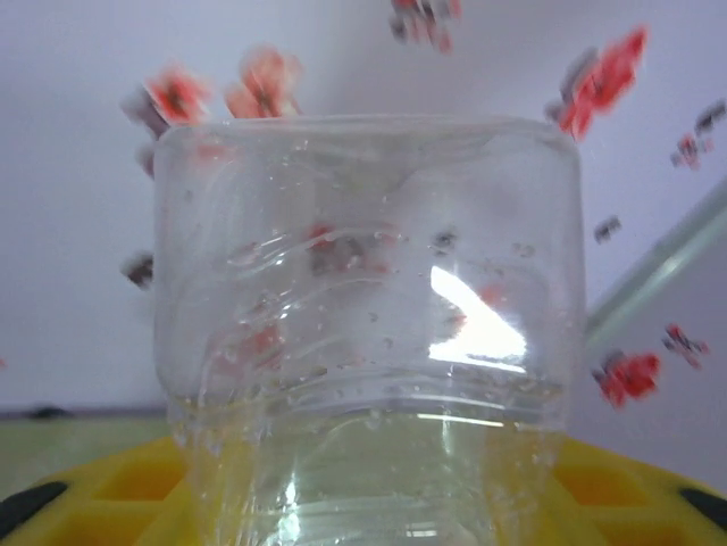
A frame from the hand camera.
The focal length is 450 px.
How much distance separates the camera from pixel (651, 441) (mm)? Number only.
719
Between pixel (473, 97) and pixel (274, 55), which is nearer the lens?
pixel (274, 55)
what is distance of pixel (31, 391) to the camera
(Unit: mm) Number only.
476
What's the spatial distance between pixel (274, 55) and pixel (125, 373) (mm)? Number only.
386
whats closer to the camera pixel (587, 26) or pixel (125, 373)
pixel (587, 26)
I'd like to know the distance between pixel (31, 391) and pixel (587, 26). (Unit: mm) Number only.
675
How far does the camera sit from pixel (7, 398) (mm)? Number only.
472
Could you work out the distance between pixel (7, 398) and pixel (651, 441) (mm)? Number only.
895
